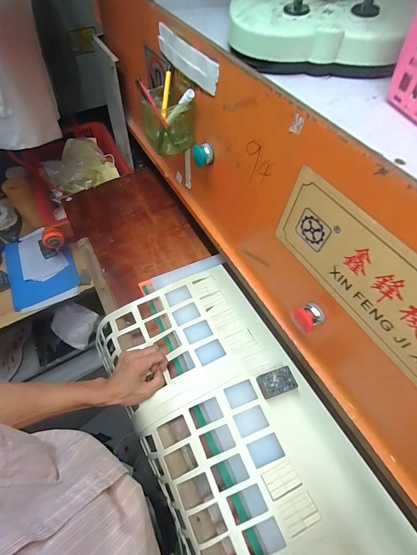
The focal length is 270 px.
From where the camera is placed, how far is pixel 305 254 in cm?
38.7

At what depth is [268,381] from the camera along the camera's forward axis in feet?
1.647

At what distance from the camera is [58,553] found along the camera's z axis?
0.671 feet

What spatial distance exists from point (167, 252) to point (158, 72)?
0.390 m

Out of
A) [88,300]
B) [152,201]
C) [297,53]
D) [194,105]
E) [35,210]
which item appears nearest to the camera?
[297,53]

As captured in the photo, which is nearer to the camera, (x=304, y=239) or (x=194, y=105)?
(x=304, y=239)

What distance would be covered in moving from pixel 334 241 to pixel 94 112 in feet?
4.561

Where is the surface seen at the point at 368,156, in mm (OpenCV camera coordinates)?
(136, -107, 265)

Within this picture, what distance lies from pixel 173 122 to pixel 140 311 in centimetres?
39.0

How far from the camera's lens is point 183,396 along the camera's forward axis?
50.2 centimetres

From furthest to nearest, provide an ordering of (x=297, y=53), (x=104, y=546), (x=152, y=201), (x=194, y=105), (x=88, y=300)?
(x=88, y=300)
(x=152, y=201)
(x=194, y=105)
(x=297, y=53)
(x=104, y=546)

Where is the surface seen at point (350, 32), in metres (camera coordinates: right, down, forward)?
(0.146, -0.262, 0.320)

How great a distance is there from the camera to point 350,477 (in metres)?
0.475

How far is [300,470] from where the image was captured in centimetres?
46.6

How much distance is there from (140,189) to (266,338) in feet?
1.955

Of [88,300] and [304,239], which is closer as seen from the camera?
[304,239]

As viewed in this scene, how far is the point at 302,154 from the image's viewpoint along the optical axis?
324mm

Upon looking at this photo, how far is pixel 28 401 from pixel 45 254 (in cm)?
65.7

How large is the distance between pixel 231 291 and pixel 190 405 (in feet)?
0.849

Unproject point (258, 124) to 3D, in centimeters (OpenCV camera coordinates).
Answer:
(5.7, -19.2, 35.7)

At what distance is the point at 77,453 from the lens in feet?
1.164

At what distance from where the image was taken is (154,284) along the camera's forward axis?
2.105ft

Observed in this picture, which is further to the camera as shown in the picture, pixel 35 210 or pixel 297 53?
pixel 35 210
